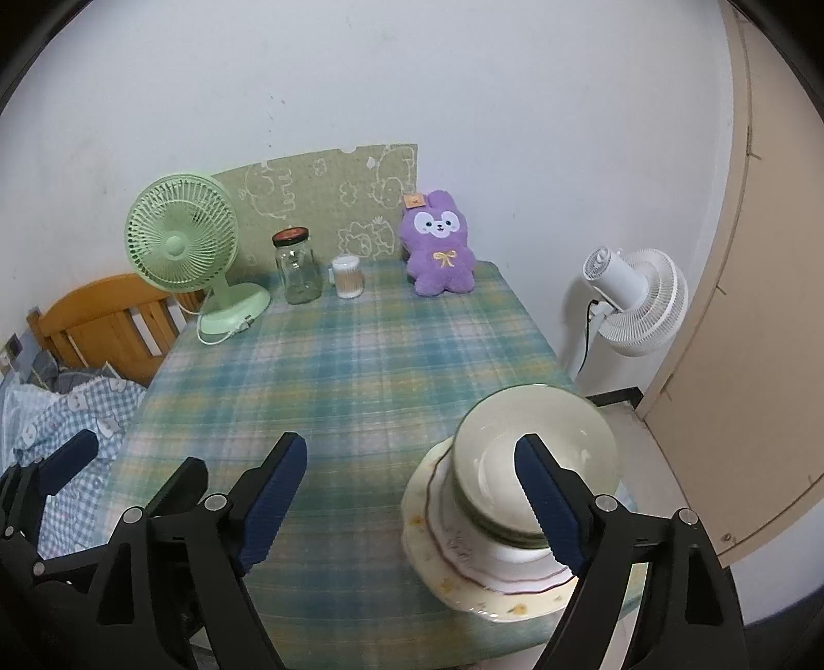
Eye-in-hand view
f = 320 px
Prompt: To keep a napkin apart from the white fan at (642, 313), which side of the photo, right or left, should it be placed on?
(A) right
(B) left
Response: B

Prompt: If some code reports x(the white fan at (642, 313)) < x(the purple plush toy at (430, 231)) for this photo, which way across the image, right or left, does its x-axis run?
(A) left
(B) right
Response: A

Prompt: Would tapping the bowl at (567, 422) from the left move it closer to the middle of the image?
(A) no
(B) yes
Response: A

